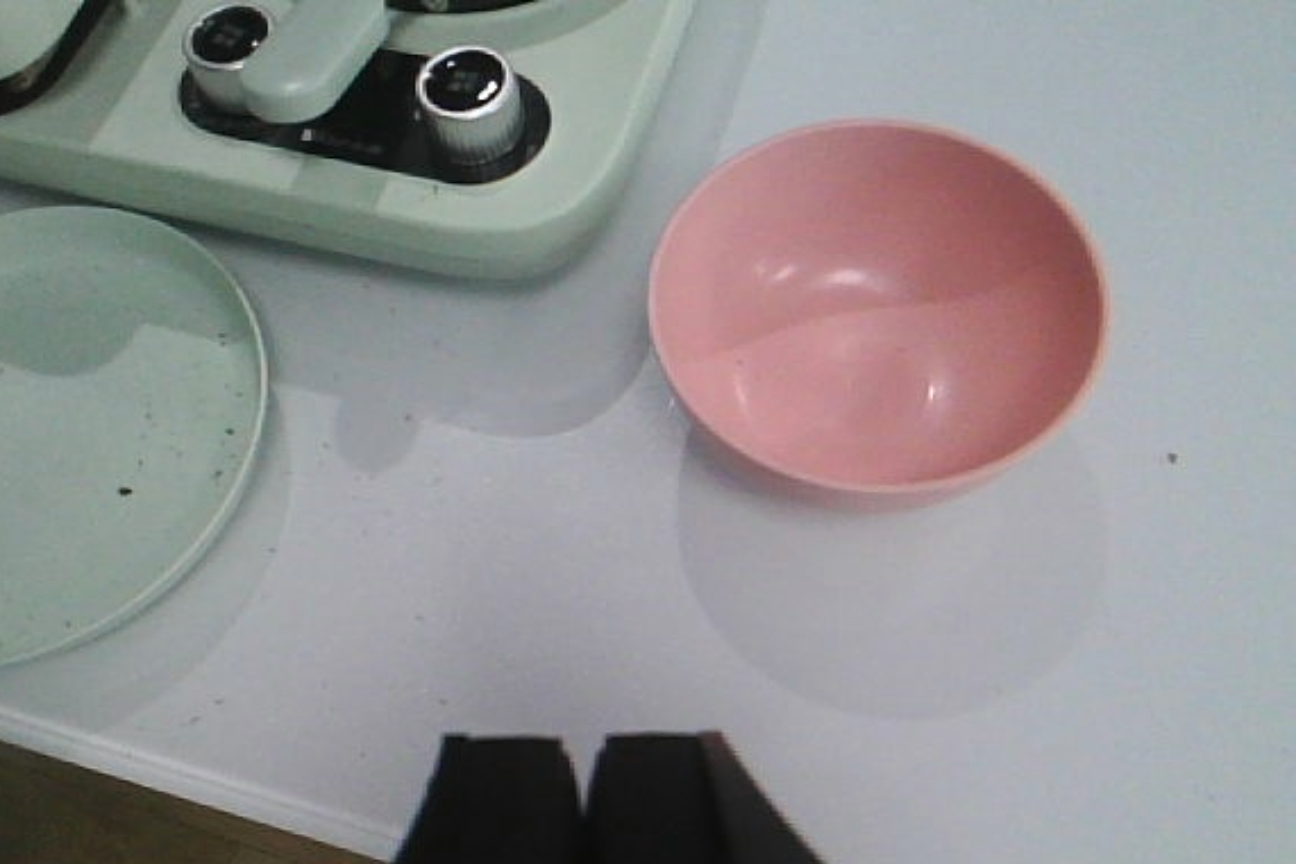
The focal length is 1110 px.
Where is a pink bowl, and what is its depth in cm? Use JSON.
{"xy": [879, 295], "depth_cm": 37.7}
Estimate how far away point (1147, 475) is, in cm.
36.7
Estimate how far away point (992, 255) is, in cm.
35.7
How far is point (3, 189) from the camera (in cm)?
46.2
